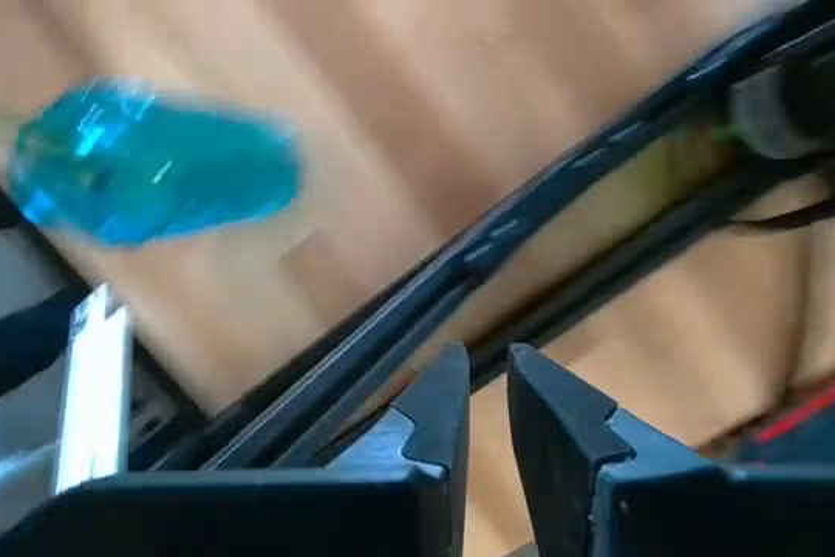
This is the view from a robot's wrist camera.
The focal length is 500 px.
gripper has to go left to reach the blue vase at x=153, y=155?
Yes.

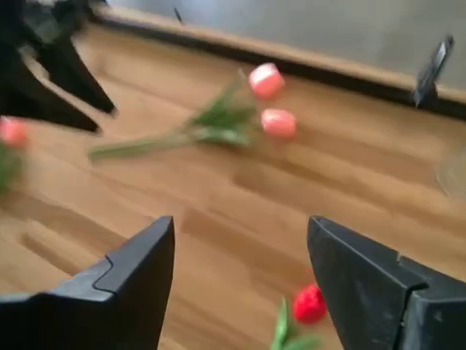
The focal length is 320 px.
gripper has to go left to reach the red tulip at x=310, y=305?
No.

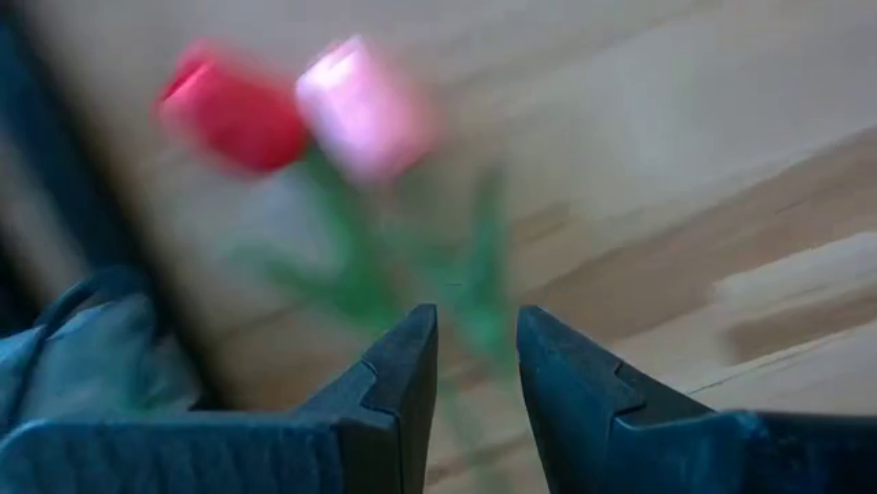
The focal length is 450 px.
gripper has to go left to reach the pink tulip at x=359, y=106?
Yes.

